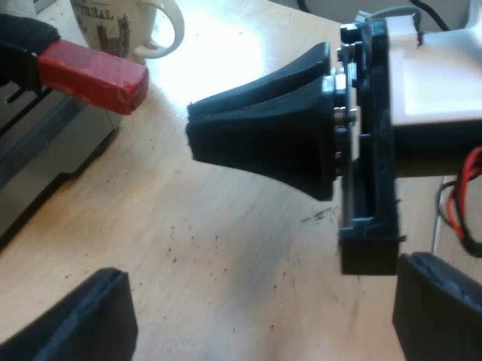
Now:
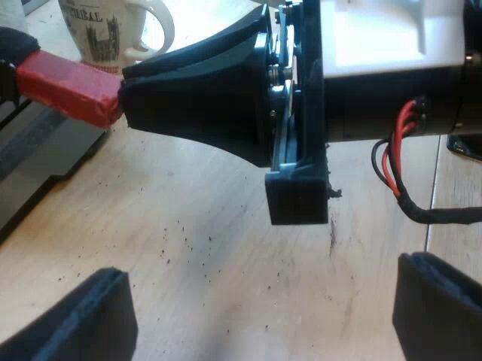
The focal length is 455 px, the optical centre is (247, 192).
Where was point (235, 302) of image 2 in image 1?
[241, 301]
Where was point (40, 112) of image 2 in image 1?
[49, 110]
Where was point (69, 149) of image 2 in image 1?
[78, 147]
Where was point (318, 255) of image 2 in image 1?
[324, 255]
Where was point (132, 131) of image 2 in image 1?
[140, 130]
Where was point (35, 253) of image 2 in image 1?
[44, 250]
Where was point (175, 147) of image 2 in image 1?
[182, 145]
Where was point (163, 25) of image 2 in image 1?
[173, 24]
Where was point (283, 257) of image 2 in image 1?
[290, 257]
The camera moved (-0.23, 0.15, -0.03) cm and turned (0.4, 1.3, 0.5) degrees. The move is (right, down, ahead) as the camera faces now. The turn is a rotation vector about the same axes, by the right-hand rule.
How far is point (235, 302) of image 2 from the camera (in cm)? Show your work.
Same point in image 1: (241, 301)
Lens distortion: small
Without the rotation = (241, 301) rotated by (-0.4, -1.3, -0.5) degrees = (232, 305)
Shift in x = 232 - 235 = -3 px, too small to triangulate
Depth: about 30.7 cm
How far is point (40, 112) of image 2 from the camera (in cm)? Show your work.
Same point in image 1: (49, 110)
Lens distortion: small
Without the rotation = (49, 110) rotated by (-0.4, -1.3, -0.5) degrees = (36, 114)
Shift in x = 36 - 40 = -4 px, too small to triangulate
Depth: about 32.0 cm
